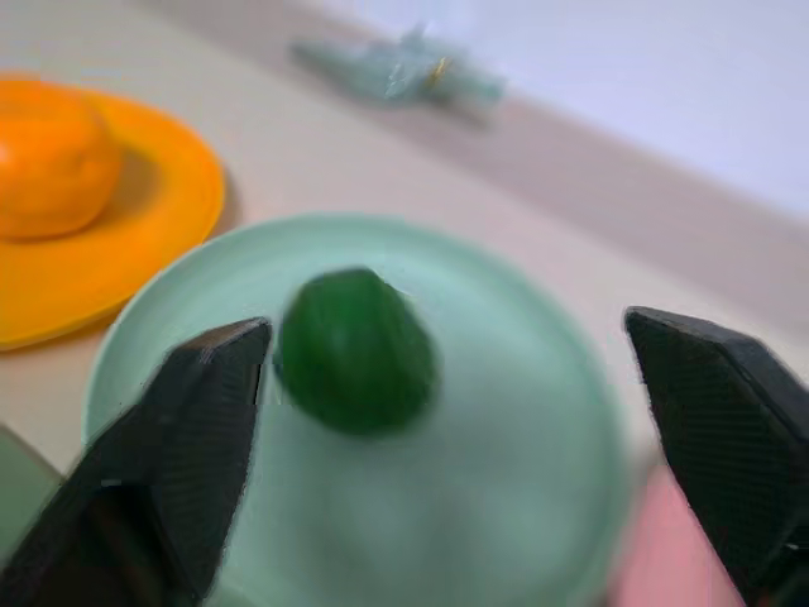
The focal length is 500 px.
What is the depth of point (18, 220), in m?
0.20
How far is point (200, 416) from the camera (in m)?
0.07
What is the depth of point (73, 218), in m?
0.22
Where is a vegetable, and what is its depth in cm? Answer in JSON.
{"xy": [357, 352], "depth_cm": 15.3}
